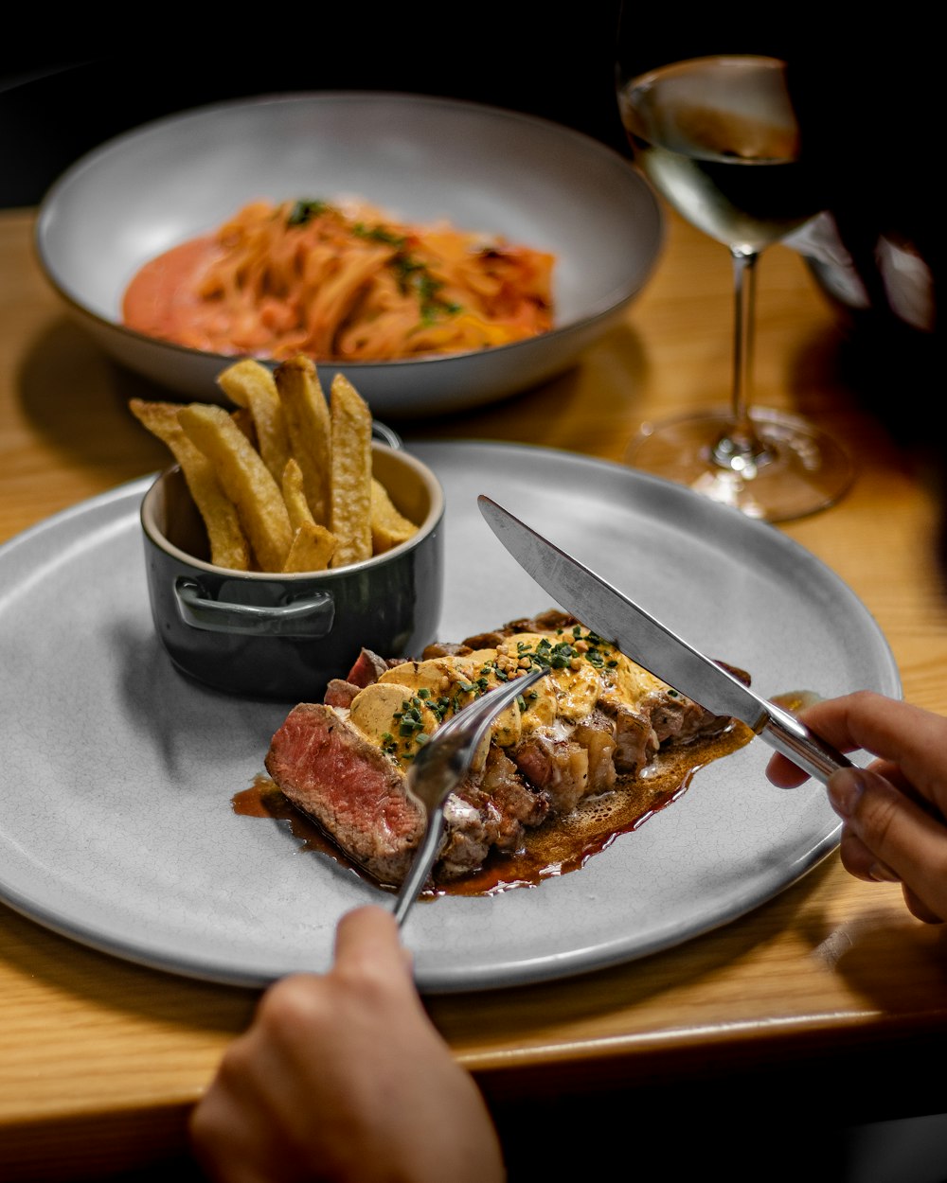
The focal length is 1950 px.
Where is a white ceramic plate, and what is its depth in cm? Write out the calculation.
Position in the image: (383, 173)
Edge pixels: (42, 211), (657, 230)
Size in the image = √((657 - 42)² + (230 - 211)²) = 615 px
Actual size ≈ 28.4 cm
Depth = focal length × actual size / size in the image = 1950 × 28.4 / 615 = 90.0 cm
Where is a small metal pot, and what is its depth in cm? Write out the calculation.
Position in the image: (293, 606)
Edge pixels: (152, 613), (441, 575)
Size in the image = √((441 - 152)² + (613 - 575)²) = 291 px
Actual size ≈ 9.0 cm
Depth = focal length × actual size / size in the image = 1950 × 9.0 / 291 = 60.3 cm
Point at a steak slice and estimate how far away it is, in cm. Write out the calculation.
Position in the image: (521, 751)
Edge pixels: (279, 786), (748, 680)
Size in the image = √((748 - 279)² + (786 - 680)²) = 481 px
Actual size ≈ 13.8 cm
Depth = focal length × actual size / size in the image = 1950 × 13.8 / 481 = 55.9 cm
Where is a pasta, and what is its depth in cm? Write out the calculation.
Position in the image: (340, 285)
Edge pixels: (127, 289), (549, 289)
Size in the image = 549 - 127 = 422 px
Actual size ≈ 17.5 cm
Depth = focal length × actual size / size in the image = 1950 × 17.5 / 422 = 80.9 cm
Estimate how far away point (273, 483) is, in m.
0.615
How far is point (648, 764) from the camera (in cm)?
58.0
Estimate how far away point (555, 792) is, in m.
0.557
